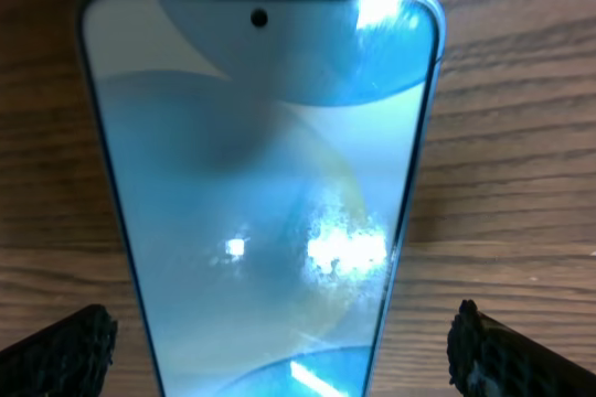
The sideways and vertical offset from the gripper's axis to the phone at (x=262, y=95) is 0 inches to the left and 2 inches up.
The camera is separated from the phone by 3 inches.
